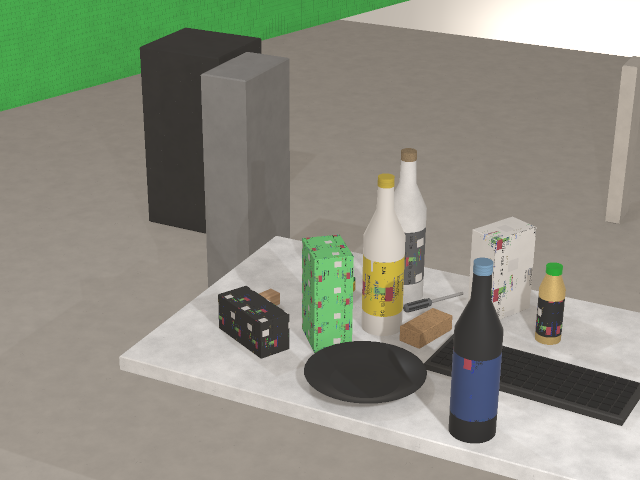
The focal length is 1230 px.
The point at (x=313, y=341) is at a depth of 7.2 ft.
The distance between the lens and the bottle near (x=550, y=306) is 7.3 ft.
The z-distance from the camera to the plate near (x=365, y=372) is 7.0 ft.
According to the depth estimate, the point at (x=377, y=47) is 21.4 ft from the camera.
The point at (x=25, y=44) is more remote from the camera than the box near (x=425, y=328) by 10.7 ft.
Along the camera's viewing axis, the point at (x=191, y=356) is 7.2 ft out.
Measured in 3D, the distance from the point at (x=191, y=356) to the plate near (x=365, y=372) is 1.0 ft.
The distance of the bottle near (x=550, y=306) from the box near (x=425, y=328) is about 0.7 ft.
